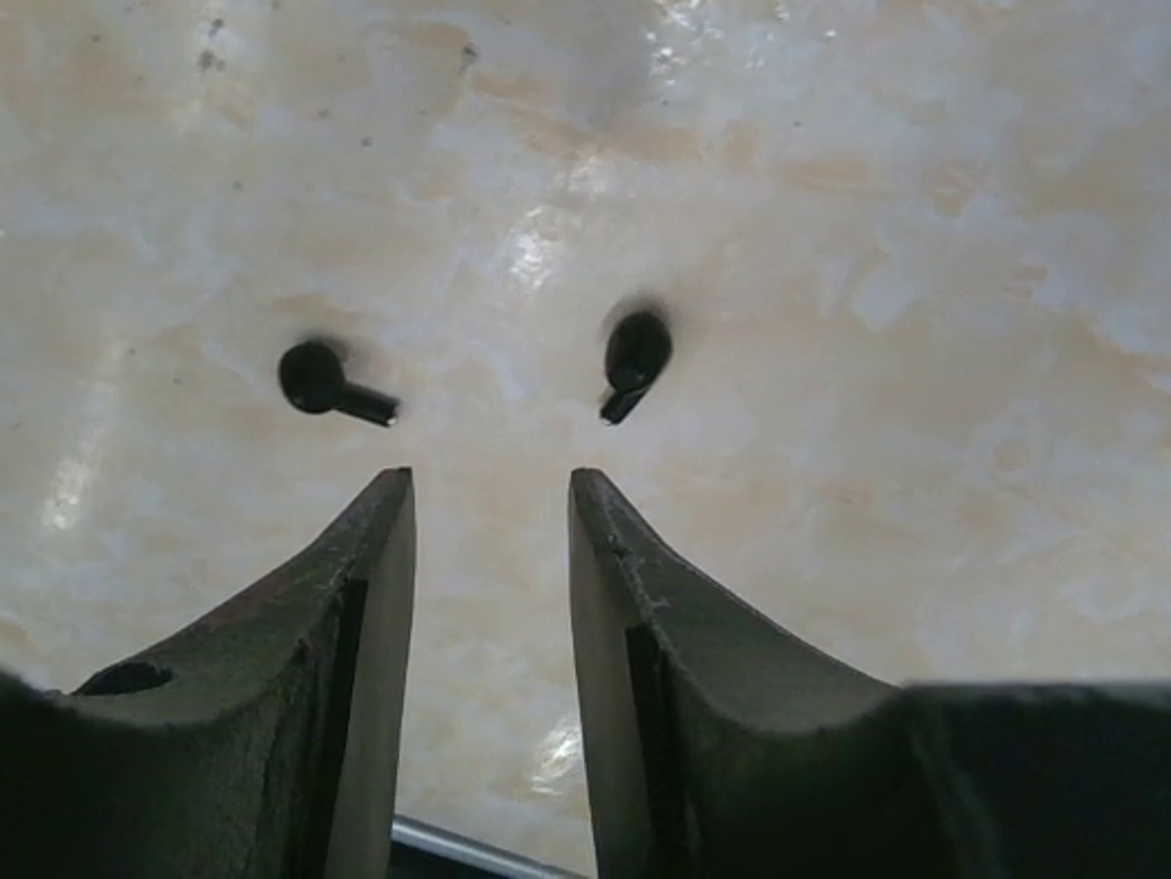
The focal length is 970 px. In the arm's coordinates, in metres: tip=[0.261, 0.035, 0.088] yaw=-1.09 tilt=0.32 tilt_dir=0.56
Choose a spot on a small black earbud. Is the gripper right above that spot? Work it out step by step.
Small black earbud: at (317, 389)
Going straight down, the gripper lands at: (507, 263)
Offset right in the image ≈ -0.043 m
Offset up in the image ≈ -0.027 m
Image right, in the arm's axes = (cos(yaw), sin(yaw)) = (cos(-1.09), sin(-1.09)) = (0.462, -0.887)
Image up, in the arm's axes = (-sin(yaw), cos(yaw)) = (0.887, 0.462)
Move = offset right · image right + offset up · image up = -0.043 · (0.462, -0.887) + (-0.027) · (0.887, 0.462) = (-0.044, 0.026) m
New position = tip + move = (0.261, 0.035) + (-0.044, 0.026) = (0.217, 0.061) m
Length of the move = √((-0.044)² + 0.026²) = 0.051 m
Lined up (within 0.02 m)? 0.051 ≥ 0.02, so no
